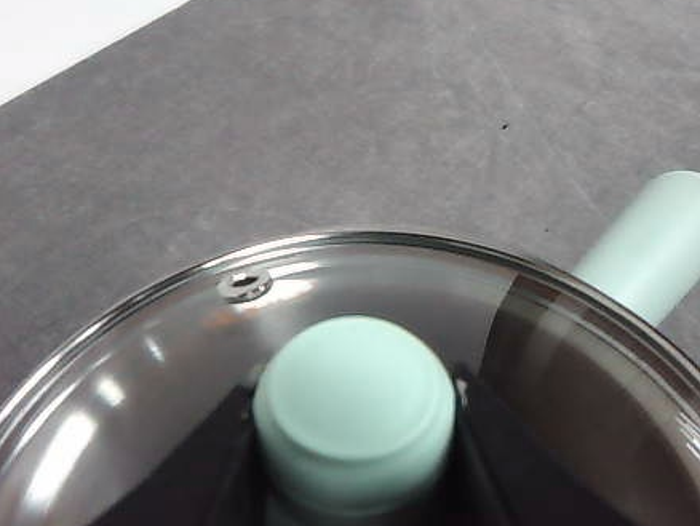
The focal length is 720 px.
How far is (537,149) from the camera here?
0.428 metres

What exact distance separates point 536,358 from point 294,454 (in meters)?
0.085

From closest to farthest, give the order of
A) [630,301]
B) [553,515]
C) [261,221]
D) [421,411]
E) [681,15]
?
[553,515] < [421,411] < [630,301] < [261,221] < [681,15]

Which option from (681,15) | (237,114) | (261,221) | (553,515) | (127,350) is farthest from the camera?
(681,15)

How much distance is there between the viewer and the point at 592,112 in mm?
448

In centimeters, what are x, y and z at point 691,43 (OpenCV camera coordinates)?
(23.5, -15.1, 49.3)

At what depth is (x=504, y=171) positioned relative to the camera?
416 mm

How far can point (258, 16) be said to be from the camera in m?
0.548

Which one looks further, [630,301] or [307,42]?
[307,42]

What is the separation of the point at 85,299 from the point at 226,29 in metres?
0.260

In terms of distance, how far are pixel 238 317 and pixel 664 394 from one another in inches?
3.98

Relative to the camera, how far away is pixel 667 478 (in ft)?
0.502

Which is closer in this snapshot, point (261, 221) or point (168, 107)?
point (261, 221)

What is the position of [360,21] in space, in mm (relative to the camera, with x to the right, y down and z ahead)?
(8, -181, 535)

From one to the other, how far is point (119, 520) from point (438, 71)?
0.444m

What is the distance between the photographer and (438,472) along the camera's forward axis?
9.9 cm

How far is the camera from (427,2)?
1.798ft

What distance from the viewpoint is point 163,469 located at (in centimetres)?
9.1

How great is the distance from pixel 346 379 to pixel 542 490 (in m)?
0.036

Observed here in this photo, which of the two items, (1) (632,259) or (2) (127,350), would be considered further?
(1) (632,259)

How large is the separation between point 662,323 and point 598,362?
0.197 meters

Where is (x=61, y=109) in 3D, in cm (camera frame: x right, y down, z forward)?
(-19.2, -10.2, 48.1)

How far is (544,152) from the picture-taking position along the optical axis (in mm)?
426
